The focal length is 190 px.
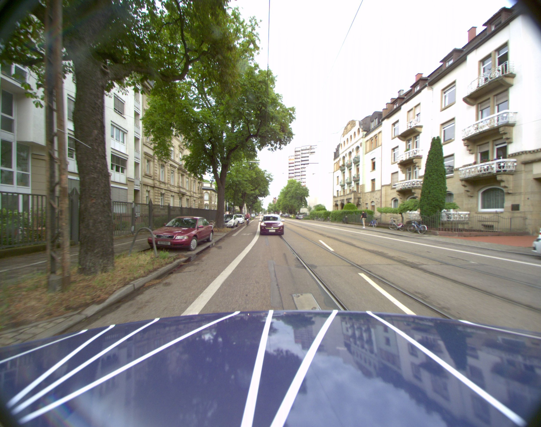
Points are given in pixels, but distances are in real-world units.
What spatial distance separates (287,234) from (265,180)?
20.1 m

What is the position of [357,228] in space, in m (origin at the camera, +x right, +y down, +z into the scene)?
(9.12, 1.36, 20.13)

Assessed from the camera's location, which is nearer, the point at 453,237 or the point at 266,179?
the point at 453,237

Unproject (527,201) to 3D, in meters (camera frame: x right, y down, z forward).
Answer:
(17.46, -0.99, 12.98)

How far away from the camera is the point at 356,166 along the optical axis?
36365mm

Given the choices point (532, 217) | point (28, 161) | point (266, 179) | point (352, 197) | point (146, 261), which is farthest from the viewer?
point (352, 197)

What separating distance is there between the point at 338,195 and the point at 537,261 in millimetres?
39688

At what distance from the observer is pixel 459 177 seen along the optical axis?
17768 millimetres

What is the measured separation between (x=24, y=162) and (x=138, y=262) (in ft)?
48.0

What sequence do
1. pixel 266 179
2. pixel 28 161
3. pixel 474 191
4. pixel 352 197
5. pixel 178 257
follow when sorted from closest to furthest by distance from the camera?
pixel 178 257 → pixel 28 161 → pixel 474 191 → pixel 266 179 → pixel 352 197

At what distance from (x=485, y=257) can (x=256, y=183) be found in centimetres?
3140

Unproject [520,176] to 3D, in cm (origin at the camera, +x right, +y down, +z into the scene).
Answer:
(1735, -273, 1326)

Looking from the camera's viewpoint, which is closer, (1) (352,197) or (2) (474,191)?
(2) (474,191)

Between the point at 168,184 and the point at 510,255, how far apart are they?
32.1 metres

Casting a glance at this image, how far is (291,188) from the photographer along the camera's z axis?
245 feet

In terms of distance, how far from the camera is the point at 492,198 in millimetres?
15358

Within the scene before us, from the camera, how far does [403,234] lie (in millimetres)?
15131

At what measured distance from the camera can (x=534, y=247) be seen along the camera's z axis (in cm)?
687

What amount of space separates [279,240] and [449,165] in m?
22.6

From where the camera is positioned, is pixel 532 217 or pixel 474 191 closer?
pixel 532 217

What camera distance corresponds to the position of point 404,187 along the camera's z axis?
22689 millimetres

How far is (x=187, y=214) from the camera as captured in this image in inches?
789

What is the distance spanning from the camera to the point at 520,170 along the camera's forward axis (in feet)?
43.4
